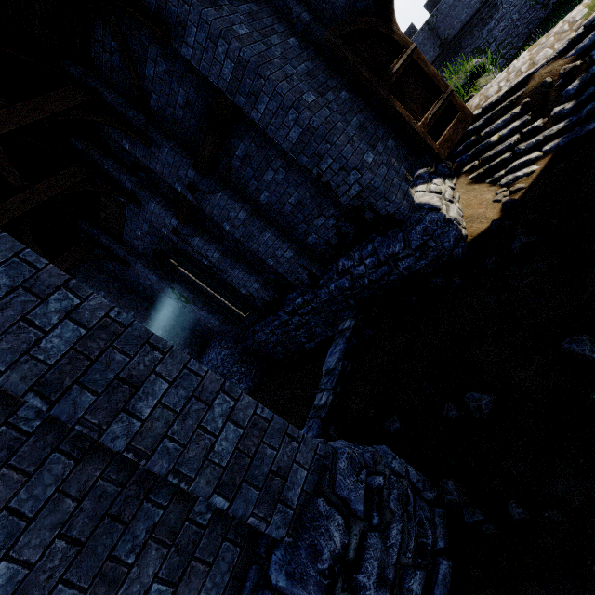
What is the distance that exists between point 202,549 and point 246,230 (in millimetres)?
6487

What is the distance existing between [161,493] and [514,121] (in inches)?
336

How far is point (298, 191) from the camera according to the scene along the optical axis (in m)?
6.55

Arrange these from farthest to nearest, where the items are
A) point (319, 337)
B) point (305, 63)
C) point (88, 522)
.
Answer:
1. point (319, 337)
2. point (305, 63)
3. point (88, 522)

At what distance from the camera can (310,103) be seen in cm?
519

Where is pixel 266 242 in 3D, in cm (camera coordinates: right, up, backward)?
(-80, 143, -768)

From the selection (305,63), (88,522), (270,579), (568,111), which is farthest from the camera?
(305,63)

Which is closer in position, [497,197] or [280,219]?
[497,197]

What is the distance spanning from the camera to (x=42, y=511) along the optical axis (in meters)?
2.01

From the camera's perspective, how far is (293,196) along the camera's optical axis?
6695 millimetres

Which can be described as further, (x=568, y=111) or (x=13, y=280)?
(x=568, y=111)

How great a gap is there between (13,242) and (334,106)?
6.09 metres

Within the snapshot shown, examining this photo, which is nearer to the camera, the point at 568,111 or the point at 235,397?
the point at 235,397

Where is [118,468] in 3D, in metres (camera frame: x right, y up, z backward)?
(-1.38, -1.32, -2.30)

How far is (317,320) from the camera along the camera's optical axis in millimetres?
8766

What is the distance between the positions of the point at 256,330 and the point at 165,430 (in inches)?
369

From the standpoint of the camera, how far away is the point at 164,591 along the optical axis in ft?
7.14

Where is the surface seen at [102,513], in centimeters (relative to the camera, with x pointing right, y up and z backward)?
(-141, -157, -216)

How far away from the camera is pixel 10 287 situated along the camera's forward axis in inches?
83.8

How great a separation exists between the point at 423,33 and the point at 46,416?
35.2 metres

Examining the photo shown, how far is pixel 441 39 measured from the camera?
25.5 m

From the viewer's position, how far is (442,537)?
9.19 feet

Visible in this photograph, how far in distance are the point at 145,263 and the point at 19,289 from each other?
10.1 meters
